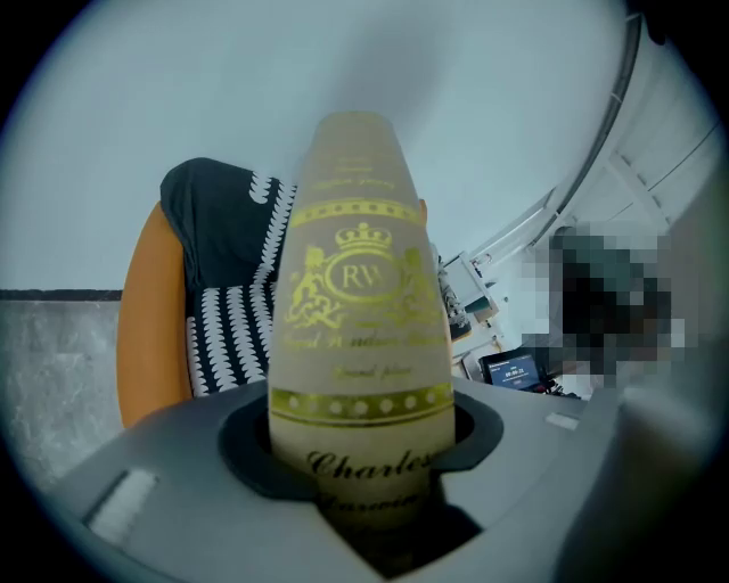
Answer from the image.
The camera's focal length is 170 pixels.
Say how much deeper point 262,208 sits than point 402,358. Point 262,208 is more remote from the camera than point 402,358 by 29.8 cm.
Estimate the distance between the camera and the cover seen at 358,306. The depth of the cover seen at 358,306 is 5.1 cm.
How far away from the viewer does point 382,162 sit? Point 382,162 lies at roughly 7.6 cm from the camera.
